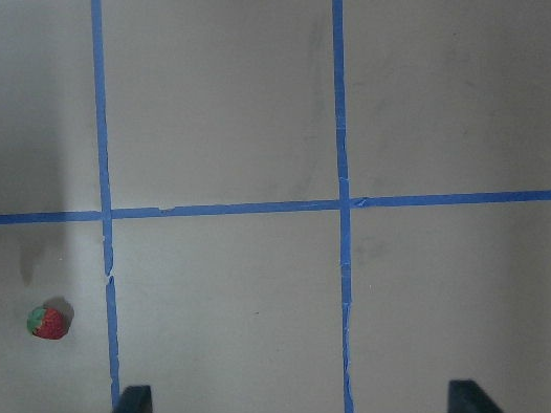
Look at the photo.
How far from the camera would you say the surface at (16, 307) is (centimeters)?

about 49.3 cm

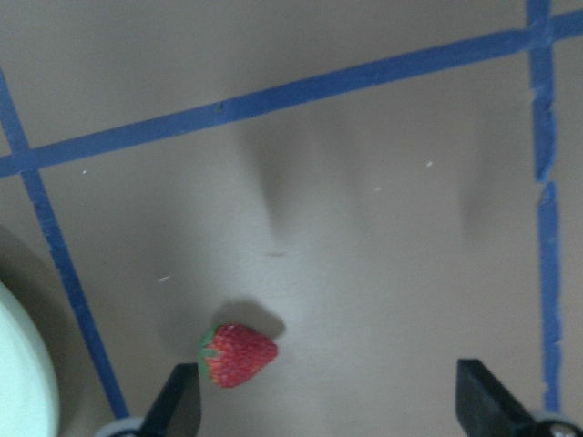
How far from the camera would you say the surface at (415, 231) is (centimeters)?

about 19.6 cm

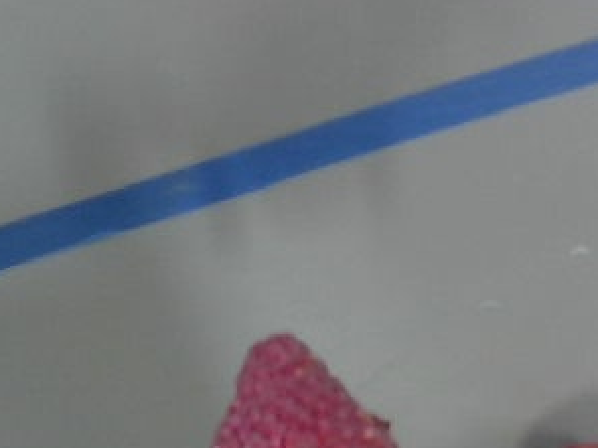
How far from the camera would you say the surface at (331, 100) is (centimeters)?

about 21.0 cm

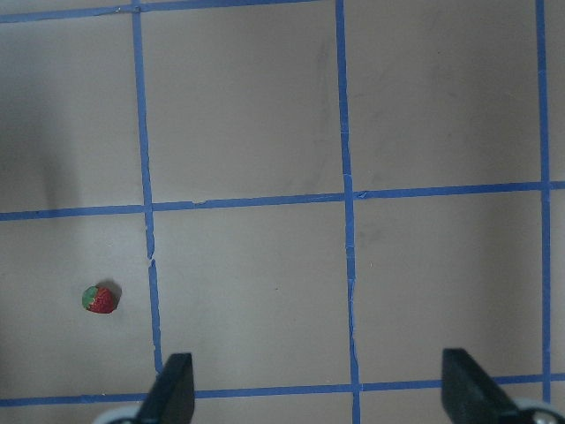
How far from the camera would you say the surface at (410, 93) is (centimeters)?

about 48.4 cm

